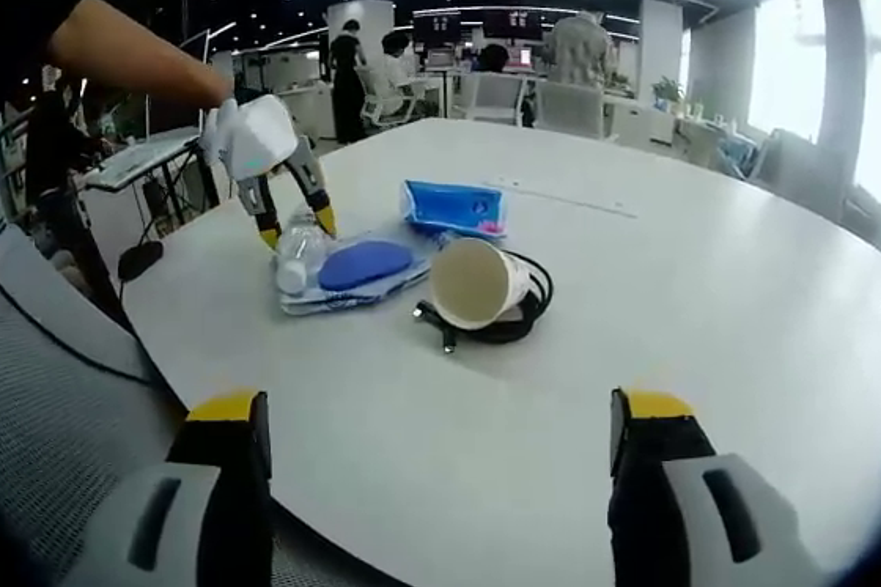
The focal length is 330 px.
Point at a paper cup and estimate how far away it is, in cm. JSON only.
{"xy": [480, 282], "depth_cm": 25.6}
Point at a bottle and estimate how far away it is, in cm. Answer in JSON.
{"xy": [301, 251], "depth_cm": 33.5}
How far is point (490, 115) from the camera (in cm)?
247.0
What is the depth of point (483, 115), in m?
2.49
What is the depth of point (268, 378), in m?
0.25
